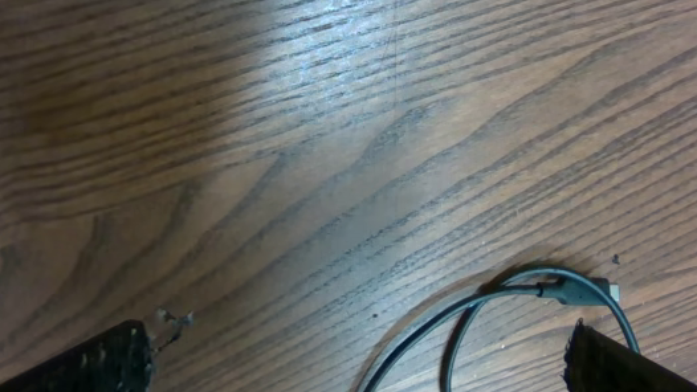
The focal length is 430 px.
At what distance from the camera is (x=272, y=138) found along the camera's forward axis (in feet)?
0.492

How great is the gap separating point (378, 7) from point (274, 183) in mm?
70

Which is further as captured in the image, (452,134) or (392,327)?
(392,327)

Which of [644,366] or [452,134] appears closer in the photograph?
[644,366]

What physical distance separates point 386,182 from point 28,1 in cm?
12.3

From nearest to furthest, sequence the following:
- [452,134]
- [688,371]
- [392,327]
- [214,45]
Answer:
[214,45] → [452,134] → [392,327] → [688,371]

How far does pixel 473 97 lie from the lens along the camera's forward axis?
15.9 centimetres

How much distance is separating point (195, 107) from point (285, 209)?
0.153 feet

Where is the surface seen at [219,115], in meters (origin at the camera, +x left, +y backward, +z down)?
(0.043, -0.144, -0.027)

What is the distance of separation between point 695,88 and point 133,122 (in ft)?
0.730

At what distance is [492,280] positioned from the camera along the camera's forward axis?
0.189m

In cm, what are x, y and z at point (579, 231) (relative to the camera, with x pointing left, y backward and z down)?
(-10.4, -19.0, 1.6)

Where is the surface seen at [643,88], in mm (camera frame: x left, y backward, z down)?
(-123, -173, -45)

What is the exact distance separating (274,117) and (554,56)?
0.353 ft

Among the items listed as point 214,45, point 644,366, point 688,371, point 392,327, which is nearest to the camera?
point 644,366

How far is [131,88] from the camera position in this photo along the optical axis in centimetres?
13.6

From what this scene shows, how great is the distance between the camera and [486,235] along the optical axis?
18.0 cm

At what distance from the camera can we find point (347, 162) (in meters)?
0.158

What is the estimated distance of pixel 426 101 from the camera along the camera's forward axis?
0.156 meters

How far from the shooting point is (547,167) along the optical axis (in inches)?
6.92

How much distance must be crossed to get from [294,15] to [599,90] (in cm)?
12.3

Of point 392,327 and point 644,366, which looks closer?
point 644,366

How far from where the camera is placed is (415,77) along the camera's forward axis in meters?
0.153
